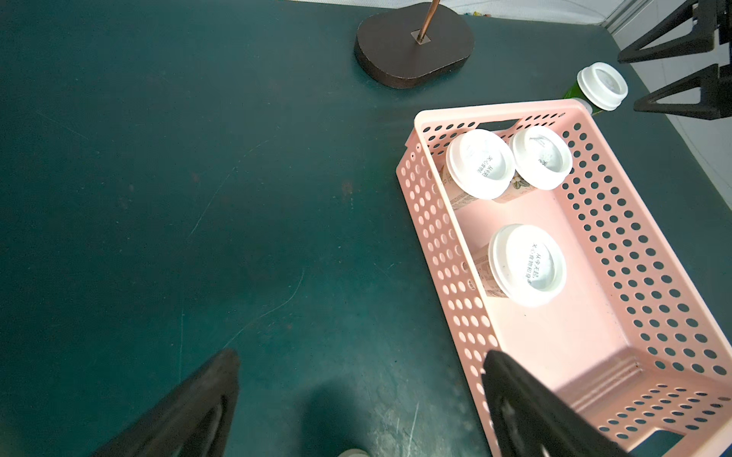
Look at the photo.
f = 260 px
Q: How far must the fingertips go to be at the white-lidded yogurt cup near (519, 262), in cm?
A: 20.0 cm
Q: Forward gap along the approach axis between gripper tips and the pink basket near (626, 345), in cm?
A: 15.5 cm
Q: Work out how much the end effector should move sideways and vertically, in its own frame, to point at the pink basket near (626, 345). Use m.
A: right: 0.328 m and down: 0.184 m
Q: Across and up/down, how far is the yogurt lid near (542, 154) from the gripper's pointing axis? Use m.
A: right: 0.201 m and up: 0.022 m
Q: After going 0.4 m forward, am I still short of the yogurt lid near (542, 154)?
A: no
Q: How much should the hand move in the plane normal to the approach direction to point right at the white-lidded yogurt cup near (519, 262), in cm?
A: right: 14.4 cm and down: 4.9 cm
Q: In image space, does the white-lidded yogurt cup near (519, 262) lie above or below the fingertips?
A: above
